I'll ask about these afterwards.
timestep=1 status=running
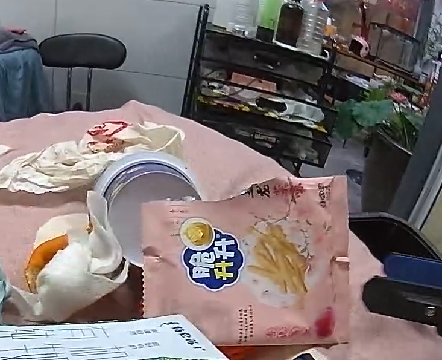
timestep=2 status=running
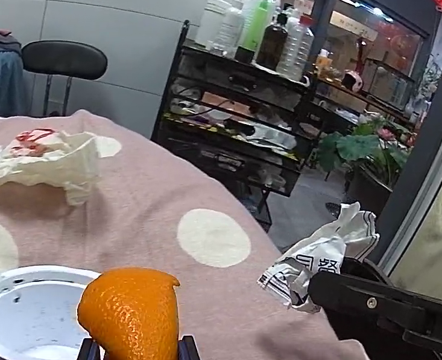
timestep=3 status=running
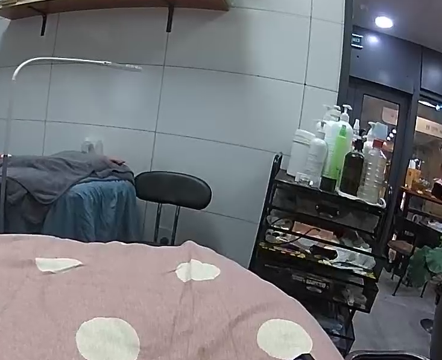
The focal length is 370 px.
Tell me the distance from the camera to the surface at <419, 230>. 138.5 inches
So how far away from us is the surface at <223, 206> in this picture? 60.9 inches
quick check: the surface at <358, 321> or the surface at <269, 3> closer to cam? The surface at <269, 3>
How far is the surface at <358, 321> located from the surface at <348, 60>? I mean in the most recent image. 72.5 inches
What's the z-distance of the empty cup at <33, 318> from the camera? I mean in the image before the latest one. 7.3 inches
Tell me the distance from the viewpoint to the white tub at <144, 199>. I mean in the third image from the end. 9.2 inches
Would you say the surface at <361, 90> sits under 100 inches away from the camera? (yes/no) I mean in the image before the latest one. No
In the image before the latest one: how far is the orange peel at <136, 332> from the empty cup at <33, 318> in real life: 5.0 inches
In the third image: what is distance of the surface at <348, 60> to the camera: 55.1 inches
